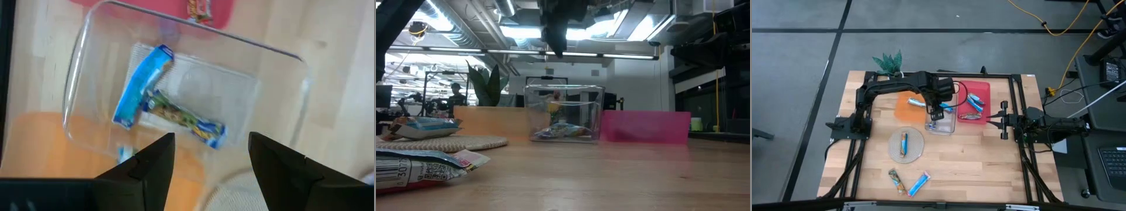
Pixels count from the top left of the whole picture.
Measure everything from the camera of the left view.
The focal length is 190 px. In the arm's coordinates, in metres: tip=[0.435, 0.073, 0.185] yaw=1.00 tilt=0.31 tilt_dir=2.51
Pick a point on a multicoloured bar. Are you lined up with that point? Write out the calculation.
Multicoloured bar: at (184, 117)
Going straight down, the gripper lands at: (193, 115)
Gap right in the image ≈ -0.014 m
Gap up in the image ≈ -0.003 m
Image right, in the arm's axes = (cos(yaw), sin(yaw)) = (cos(1.00), sin(1.00)) = (0.540, 0.841)
Image up, in the arm's axes = (-sin(yaw), cos(yaw)) = (-0.841, 0.540)
Move = gap right × image right + gap up × image up = -0.014 × (0.540, 0.841) + (-0.003) × (-0.841, 0.540) = (-0.005, -0.013) m
Target = tip + move = (0.435, 0.073) + (-0.005, -0.013) = (0.430, 0.060) m
Distance to move = √((-0.005)² + (-0.013)²) = 0.014 m
Lined up (within 0.02 m)? 0.014 < 0.02, so yes
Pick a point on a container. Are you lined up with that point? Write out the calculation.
Container: at (280, 54)
Going straight down, the gripper lands at: (193, 115)
Gap right in the image ≈ 0.140 m
Gap up in the image ≈ 0.096 m
Image right, in the arm's axes = (cos(yaw), sin(yaw)) = (cos(1.00), sin(1.00)) = (0.540, 0.841)
Image up, in the arm's axes = (-sin(yaw), cos(yaw)) = (-0.841, 0.540)
Move = gap right × image right + gap up × image up = 0.140 × (0.540, 0.841) + 0.096 × (-0.841, 0.540) = (-0.005, 0.170) m
Target = tip + move = (0.435, 0.073) + (-0.005, 0.170) = (0.430, 0.243) m
Distance to move = √((-0.005)² + 0.170²) = 0.170 m
Lined up (within 0.02 m)? 0.170 ≥ 0.02, so no
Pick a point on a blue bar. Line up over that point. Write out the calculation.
Blue bar: at (142, 88)
Going straight down, the gripper lands at: (193, 115)
Gap right in the image ≈ -0.072 m
Gap up in the image ≈ 0.040 m
Image right, in the arm's axes = (cos(yaw), sin(yaw)) = (cos(1.00), sin(1.00)) = (0.540, 0.841)
Image up, in the arm's axes = (-sin(yaw), cos(yaw)) = (-0.841, 0.540)
Move = gap right × image right + gap up × image up = -0.072 × (0.540, 0.841) + 0.040 × (-0.841, 0.540) = (-0.073, -0.039) m
Target = tip + move = (0.435, 0.073) + (-0.073, -0.039) = (0.362, 0.034) m
Distance to move = √((-0.073)² + (-0.039)²) = 0.083 m
Already lined up (within 0.02 m)? 0.083 ≥ 0.02, so no
